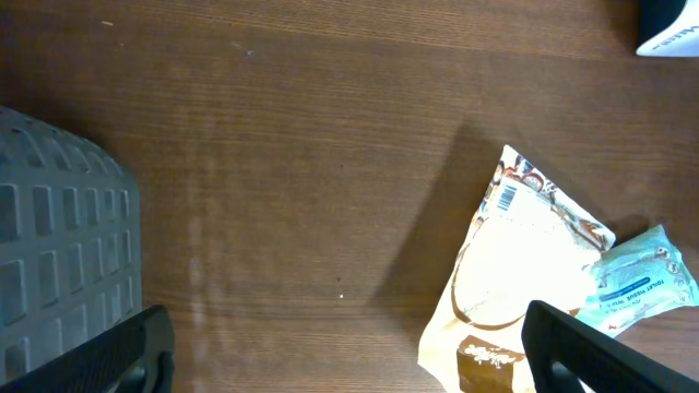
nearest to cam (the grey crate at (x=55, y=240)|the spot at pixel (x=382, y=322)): the grey crate at (x=55, y=240)
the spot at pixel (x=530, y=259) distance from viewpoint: 317mm
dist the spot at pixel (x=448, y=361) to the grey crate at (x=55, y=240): 298mm
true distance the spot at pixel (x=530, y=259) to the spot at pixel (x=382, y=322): 147mm
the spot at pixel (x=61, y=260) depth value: 202mm
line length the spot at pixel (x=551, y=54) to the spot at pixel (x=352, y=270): 289mm
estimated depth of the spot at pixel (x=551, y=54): 349mm
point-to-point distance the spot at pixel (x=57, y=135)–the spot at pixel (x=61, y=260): 90mm
